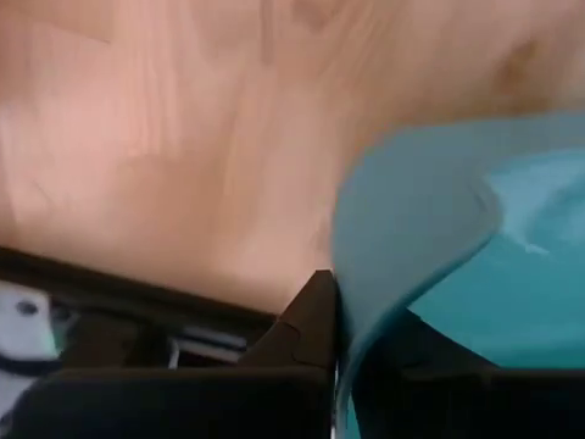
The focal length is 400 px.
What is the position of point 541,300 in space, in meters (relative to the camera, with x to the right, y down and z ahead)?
(0.113, 0.037, 0.175)

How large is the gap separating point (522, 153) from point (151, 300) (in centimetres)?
17.8

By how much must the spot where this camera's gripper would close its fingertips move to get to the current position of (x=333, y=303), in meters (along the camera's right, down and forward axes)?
(-0.003, -0.002, -0.023)

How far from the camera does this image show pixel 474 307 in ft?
0.567

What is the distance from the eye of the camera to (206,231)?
187 mm

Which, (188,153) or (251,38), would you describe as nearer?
(251,38)

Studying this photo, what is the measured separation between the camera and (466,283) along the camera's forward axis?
168 millimetres

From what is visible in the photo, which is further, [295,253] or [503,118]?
[295,253]

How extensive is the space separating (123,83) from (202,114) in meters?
0.031

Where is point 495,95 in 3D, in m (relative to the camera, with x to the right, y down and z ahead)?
(0.074, -0.045, 0.141)

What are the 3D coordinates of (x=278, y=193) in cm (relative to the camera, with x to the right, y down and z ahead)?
(-0.6, -1.1, 17.2)

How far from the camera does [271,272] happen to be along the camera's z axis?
19.9 cm

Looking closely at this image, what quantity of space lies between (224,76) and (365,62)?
0.050 m

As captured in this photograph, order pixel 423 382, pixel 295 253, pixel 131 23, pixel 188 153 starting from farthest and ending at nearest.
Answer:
1. pixel 295 253
2. pixel 188 153
3. pixel 131 23
4. pixel 423 382

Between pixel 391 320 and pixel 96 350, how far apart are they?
0.484ft

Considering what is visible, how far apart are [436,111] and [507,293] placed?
88 mm

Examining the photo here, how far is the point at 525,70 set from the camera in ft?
0.444

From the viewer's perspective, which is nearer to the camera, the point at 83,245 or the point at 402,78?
the point at 402,78

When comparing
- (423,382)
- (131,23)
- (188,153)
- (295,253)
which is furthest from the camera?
(295,253)

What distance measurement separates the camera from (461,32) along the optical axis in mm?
130

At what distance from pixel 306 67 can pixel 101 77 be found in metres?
0.076

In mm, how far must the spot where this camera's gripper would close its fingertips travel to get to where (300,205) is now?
71

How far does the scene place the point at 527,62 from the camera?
5.28 inches

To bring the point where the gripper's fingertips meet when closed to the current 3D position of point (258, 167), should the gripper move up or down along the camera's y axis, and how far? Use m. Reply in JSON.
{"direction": "up", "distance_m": 0.042}

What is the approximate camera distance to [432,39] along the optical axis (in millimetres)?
132

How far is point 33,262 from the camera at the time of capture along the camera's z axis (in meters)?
0.199

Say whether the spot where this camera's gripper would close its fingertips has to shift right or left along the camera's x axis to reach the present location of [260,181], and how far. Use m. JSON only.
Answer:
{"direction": "left", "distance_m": 0.026}
